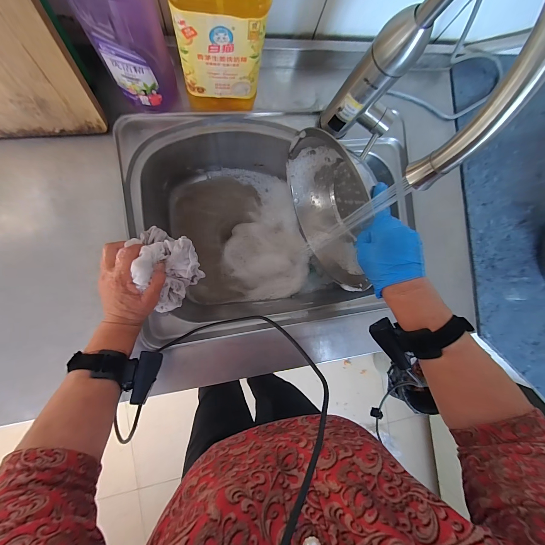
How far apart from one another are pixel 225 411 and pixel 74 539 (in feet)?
1.674

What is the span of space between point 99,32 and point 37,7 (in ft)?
0.177

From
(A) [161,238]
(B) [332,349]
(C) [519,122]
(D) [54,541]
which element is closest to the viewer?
(D) [54,541]

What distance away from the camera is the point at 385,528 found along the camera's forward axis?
0.168 meters

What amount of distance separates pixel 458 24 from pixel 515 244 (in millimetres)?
442

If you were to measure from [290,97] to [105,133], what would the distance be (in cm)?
32.9

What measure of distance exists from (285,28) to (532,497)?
66.5cm

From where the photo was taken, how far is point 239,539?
18.0cm

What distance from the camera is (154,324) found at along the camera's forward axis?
46.8 centimetres

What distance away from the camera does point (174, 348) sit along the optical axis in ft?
1.494

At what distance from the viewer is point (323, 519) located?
191mm

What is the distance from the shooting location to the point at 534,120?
588 millimetres

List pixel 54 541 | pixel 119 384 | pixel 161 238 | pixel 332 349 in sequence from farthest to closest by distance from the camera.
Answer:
pixel 332 349 > pixel 161 238 > pixel 119 384 > pixel 54 541

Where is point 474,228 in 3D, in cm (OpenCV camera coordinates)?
(43.3, -9.4, 56.1)

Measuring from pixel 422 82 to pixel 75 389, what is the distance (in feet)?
2.522

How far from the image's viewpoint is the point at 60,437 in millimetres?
267

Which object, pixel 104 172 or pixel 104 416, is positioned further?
pixel 104 172

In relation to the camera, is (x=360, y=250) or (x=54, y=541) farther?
(x=360, y=250)

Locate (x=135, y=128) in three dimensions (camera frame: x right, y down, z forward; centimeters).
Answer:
(-23.0, -24.2, 44.0)

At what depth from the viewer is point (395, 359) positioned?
14.38 inches

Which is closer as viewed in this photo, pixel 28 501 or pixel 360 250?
pixel 28 501

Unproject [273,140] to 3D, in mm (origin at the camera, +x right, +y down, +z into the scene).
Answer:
(1, -265, 526)

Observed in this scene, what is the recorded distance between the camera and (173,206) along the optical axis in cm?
60.7
